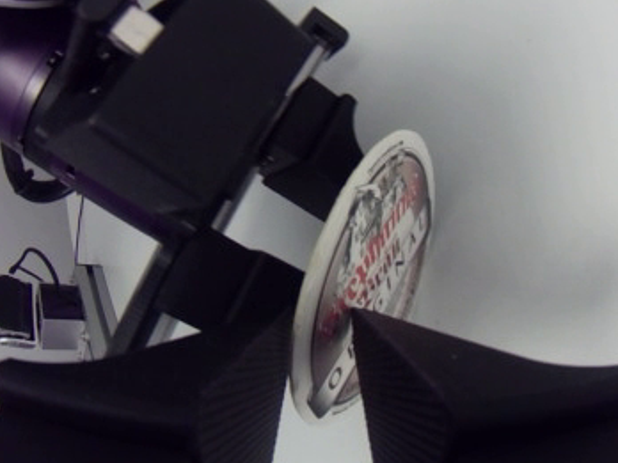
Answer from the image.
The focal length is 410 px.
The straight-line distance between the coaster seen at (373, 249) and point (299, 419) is 0.140 m.
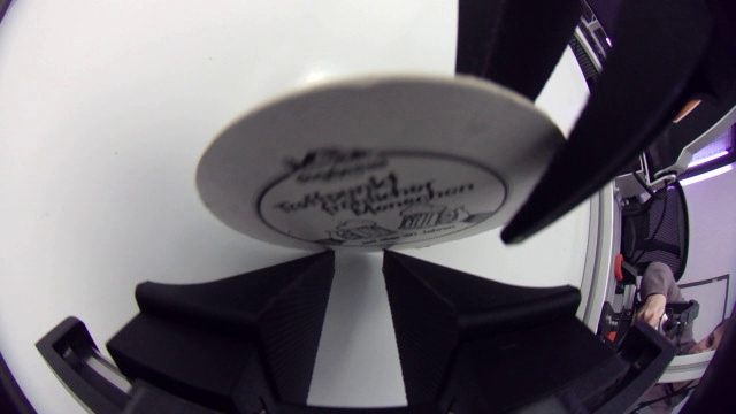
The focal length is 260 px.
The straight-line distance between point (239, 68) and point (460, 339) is 0.141 m.
